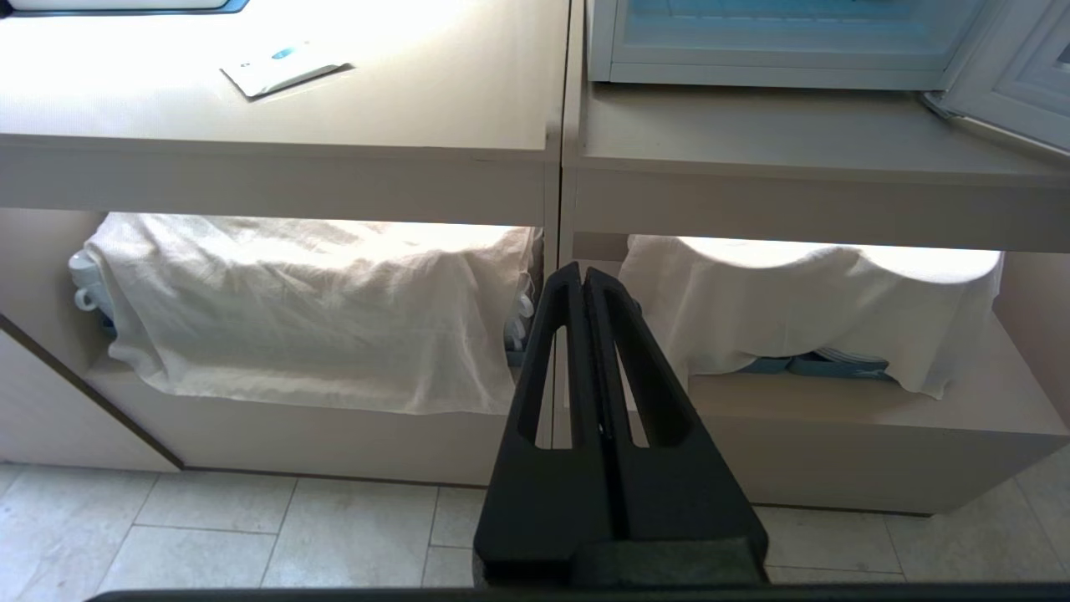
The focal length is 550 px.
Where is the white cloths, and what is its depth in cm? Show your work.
Pixel: (309, 310)
Endpoints: (78, 306), (517, 322)
Apparent size = sqrt((517 - 78)^2 + (322 - 306)^2) = 439 px
True size: about 73.4 cm
Distance from the camera = focal length * true size / apparent size = 550 * 73.4 / 439 = 92.0 cm
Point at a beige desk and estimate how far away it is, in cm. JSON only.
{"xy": [418, 158], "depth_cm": 53.2}
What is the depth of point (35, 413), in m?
1.04
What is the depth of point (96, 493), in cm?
122.8
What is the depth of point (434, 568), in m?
1.14
